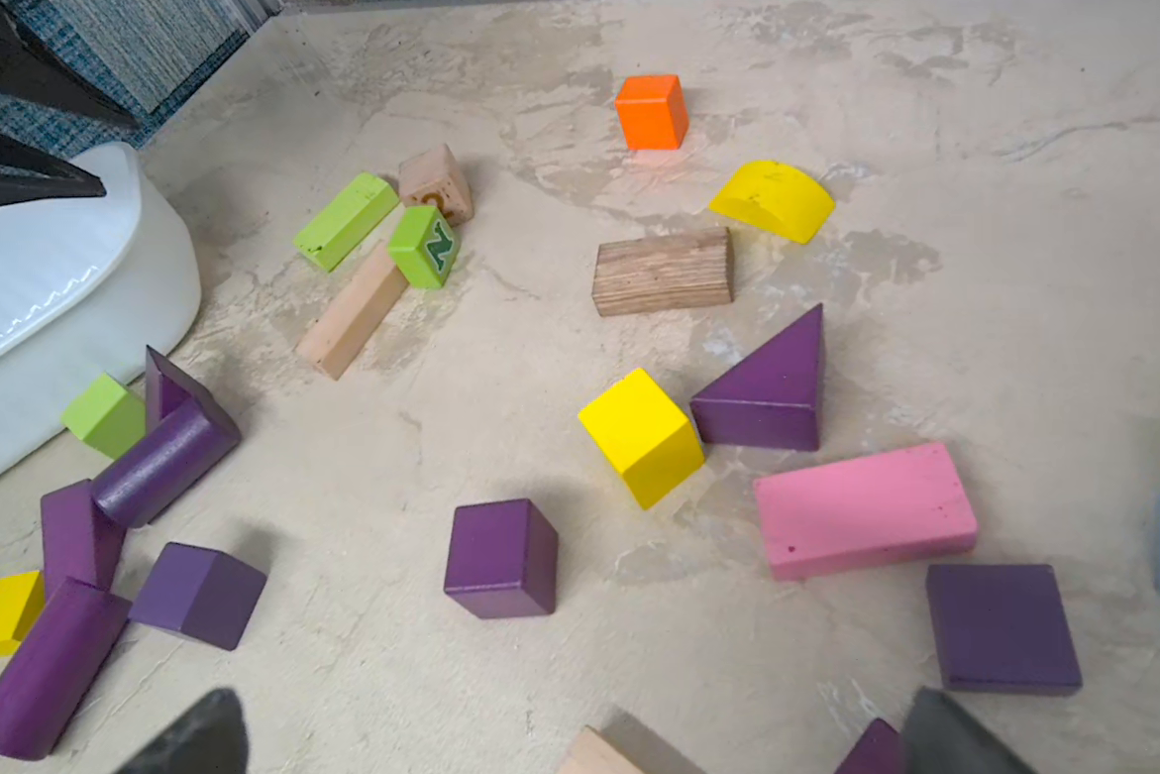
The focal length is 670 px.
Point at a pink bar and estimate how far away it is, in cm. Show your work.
Position in the image: (854, 514)
Opposite edges: (761, 535), (965, 493)
Size in pixels = sqrt((965 - 761)^2 + (535 - 493)^2) = 208 px
Actual size ≈ 6.1 cm
Depth = focal length * actual size / size in pixels = 670 * 6.1 / 208 = 19.6 cm
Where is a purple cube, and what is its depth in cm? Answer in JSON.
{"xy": [503, 547], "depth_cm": 22.5}
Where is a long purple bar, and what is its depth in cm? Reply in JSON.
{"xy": [28, 708], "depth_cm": 26.1}
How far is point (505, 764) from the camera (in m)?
0.216
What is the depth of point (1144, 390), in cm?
21.5
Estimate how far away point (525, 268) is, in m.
0.341
